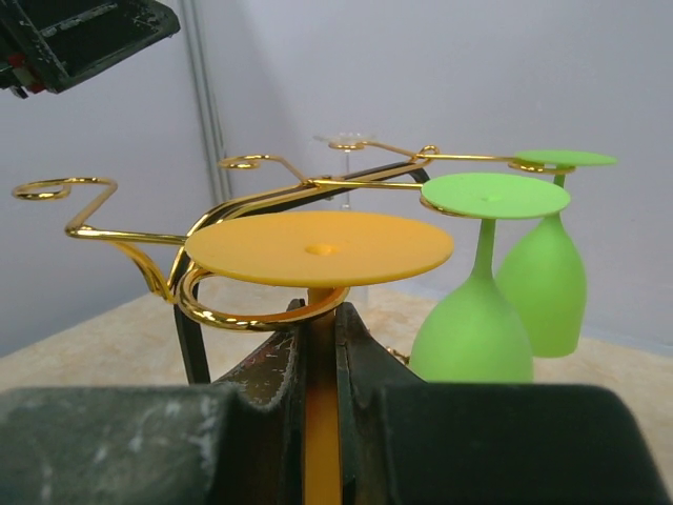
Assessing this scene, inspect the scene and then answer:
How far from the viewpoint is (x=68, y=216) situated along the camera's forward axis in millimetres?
723

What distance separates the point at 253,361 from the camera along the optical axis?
0.09 metres

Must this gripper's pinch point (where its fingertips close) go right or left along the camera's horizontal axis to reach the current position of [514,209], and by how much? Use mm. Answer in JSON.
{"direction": "right", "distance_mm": 91}

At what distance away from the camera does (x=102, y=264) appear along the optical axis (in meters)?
0.78

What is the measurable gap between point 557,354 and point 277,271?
1.149 ft

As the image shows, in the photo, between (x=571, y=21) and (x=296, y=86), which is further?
(x=296, y=86)

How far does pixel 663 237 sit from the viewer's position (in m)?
0.51

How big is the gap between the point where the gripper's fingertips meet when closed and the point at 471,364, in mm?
127

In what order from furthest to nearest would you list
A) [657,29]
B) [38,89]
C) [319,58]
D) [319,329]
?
[319,58] > [657,29] > [38,89] > [319,329]

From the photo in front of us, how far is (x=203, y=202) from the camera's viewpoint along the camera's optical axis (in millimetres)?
944

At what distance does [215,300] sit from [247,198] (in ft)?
1.79

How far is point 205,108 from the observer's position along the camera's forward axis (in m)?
0.89

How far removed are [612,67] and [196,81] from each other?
0.74m

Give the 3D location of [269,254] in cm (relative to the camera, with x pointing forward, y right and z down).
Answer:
(11.6, -1.9, -0.1)

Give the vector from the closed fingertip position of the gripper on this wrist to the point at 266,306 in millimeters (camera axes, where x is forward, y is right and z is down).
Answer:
(572, -118, 69)

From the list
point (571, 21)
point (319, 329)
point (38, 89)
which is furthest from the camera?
point (571, 21)

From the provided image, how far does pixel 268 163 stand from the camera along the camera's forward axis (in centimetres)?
87.0

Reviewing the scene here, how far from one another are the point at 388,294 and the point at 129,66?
0.64 meters

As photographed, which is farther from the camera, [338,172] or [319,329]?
[338,172]

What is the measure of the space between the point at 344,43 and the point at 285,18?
0.14m

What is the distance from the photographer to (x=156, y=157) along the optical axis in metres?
0.83

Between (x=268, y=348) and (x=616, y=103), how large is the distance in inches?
22.51

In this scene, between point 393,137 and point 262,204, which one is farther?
point 393,137

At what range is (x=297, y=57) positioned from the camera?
2.432 feet

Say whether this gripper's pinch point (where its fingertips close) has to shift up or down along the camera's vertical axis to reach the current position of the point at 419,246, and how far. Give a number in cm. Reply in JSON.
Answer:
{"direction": "up", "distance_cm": 2.3}

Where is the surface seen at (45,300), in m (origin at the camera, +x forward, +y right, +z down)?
(0.715, -0.510, 0.078)

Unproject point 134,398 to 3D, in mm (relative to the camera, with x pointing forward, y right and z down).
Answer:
(33, -17, 12)
